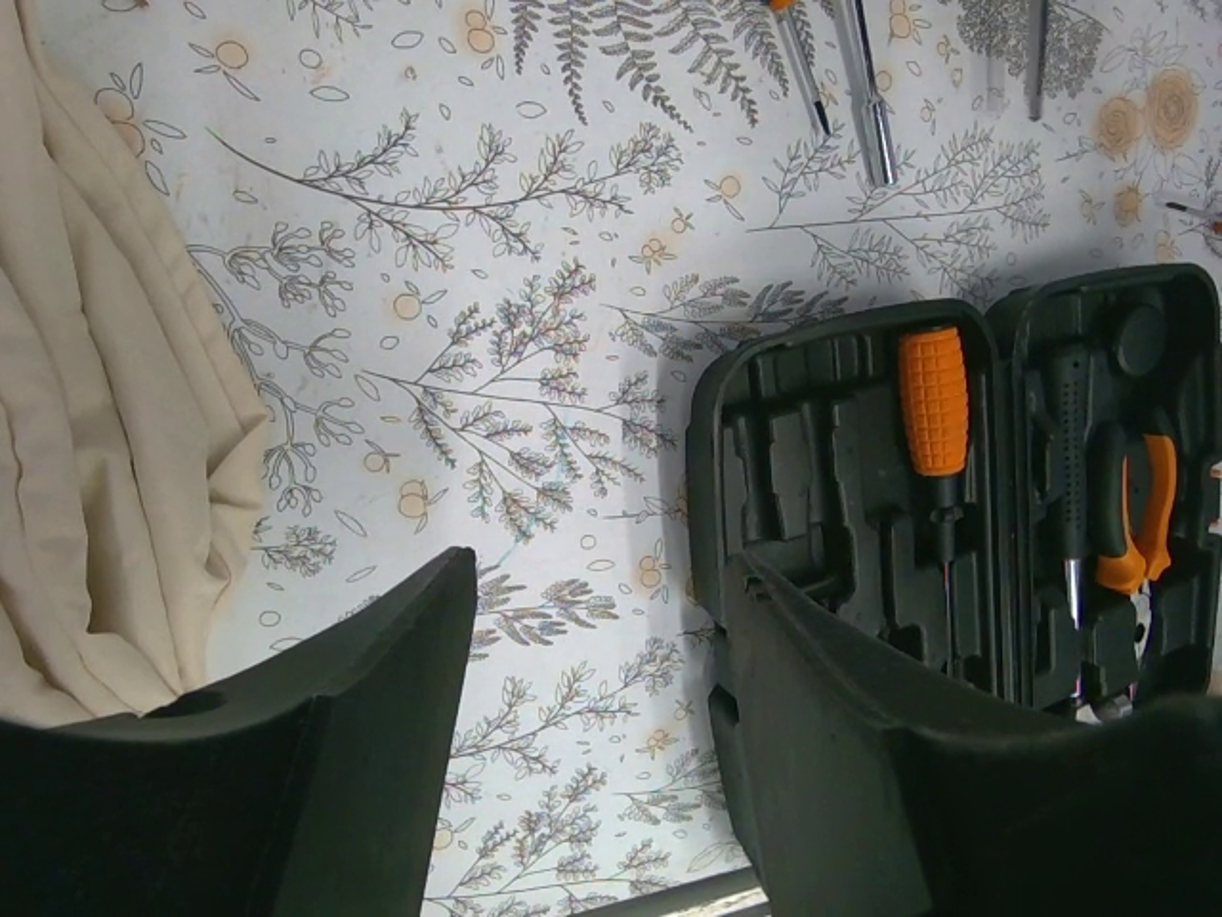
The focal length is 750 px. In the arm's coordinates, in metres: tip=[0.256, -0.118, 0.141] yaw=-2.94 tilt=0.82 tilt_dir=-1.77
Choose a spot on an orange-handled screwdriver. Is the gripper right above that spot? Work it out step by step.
Orange-handled screwdriver: at (930, 354)
Where the gripper would land: (463, 474)
Gap right in the image ≈ 0.184 m
Gap up in the image ≈ 0.044 m
Image right, in the arm's axes = (cos(yaw), sin(yaw)) = (cos(-2.94), sin(-2.94)) = (-0.980, -0.200)
Image up, in the arm's axes = (-sin(yaw), cos(yaw)) = (0.200, -0.980)
Move = gap right * image right + gap up * image up = 0.184 * (-0.980, -0.200) + 0.044 * (0.200, -0.980) = (-0.172, -0.080) m
New position = tip + move = (0.256, -0.118) + (-0.172, -0.080) = (0.084, -0.198) m
Length of the move = sqrt((-0.172)^2 + (-0.080)^2) = 0.190 m
Lined up (within 0.02 m)? 0.190 >= 0.02, so no
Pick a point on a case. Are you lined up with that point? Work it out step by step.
Case: at (808, 497)
Where the gripper would land: (463, 474)
Gap right in the image ≈ 0.133 m
Gap up in the image ≈ -0.013 m
Image right, in the arm's axes = (cos(yaw), sin(yaw)) = (cos(-2.94), sin(-2.94)) = (-0.980, -0.200)
Image up, in the arm's axes = (-sin(yaw), cos(yaw)) = (0.200, -0.980)
Move = gap right * image right + gap up * image up = 0.133 * (-0.980, -0.200) + (-0.013) * (0.200, -0.980) = (-0.133, -0.014) m
New position = tip + move = (0.256, -0.118) + (-0.133, -0.014) = (0.123, -0.132) m
Length of the move = sqrt((-0.133)^2 + (-0.014)^2) = 0.134 m
Lined up (within 0.02 m)? 0.134 >= 0.02, so no
